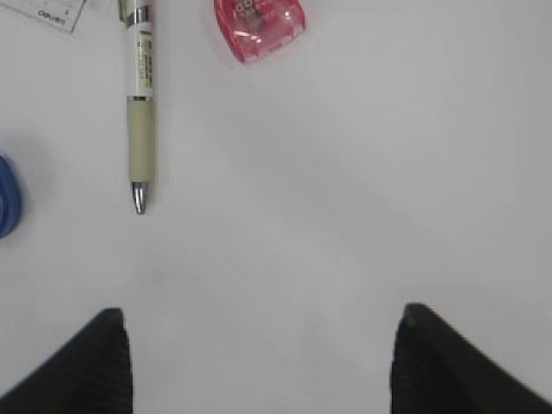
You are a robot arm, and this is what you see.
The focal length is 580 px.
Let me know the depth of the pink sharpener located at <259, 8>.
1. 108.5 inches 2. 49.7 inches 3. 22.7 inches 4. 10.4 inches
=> 4. 10.4 inches
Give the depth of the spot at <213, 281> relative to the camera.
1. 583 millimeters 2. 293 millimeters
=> 2. 293 millimeters
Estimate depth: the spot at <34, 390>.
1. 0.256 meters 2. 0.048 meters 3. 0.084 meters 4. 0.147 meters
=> 3. 0.084 meters
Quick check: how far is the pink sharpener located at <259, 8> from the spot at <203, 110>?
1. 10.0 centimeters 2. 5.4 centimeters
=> 2. 5.4 centimeters
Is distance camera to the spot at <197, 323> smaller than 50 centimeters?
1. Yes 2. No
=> 1. Yes
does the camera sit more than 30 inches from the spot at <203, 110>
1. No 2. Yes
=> 1. No
